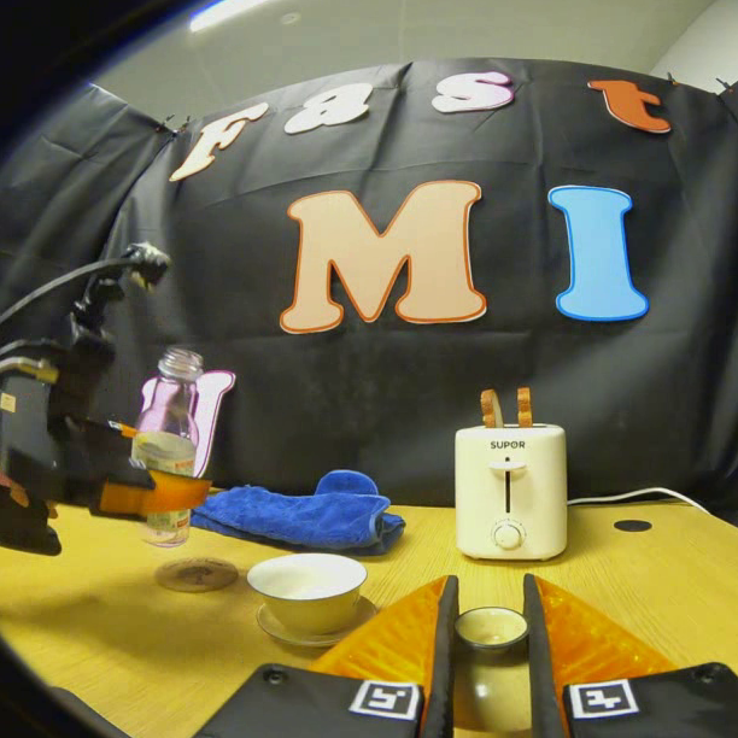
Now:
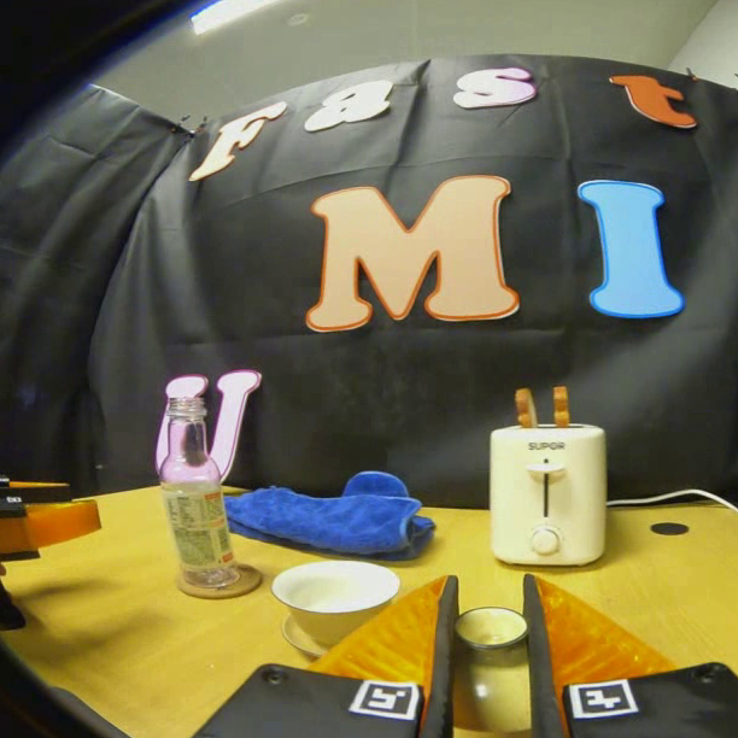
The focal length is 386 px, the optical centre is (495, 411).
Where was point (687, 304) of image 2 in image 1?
[652, 307]
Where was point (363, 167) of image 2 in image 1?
[339, 170]
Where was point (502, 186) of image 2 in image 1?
[473, 191]
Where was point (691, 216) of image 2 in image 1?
[660, 220]
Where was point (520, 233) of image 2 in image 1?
[490, 237]
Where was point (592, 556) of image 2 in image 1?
[554, 551]
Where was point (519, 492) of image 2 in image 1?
[482, 489]
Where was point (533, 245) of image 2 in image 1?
[503, 249]
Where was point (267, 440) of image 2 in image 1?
[241, 440]
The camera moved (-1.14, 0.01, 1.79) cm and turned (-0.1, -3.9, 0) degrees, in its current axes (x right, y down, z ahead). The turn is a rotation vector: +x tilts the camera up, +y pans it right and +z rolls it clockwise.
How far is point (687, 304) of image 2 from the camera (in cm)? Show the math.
Match in image 1: (652, 307)
Lens distortion: too large to triangulate
Depth ≈ 58.6 cm
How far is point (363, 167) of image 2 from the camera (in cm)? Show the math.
Match in image 1: (339, 170)
Lens distortion: too large to triangulate
Depth ≈ 62.8 cm
